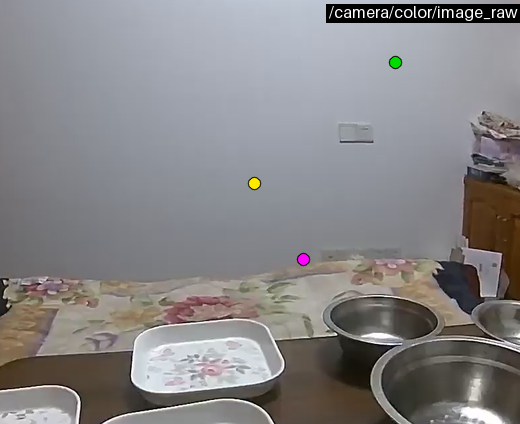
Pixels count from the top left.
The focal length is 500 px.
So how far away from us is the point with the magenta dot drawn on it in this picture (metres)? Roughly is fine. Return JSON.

{"answer_m": 2.4}

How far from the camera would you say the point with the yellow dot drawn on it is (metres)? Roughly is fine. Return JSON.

{"answer_m": 2.3}

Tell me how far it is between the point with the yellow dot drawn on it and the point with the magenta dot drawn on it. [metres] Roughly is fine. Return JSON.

{"answer_m": 0.4}

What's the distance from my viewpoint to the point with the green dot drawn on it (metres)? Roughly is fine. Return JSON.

{"answer_m": 2.3}

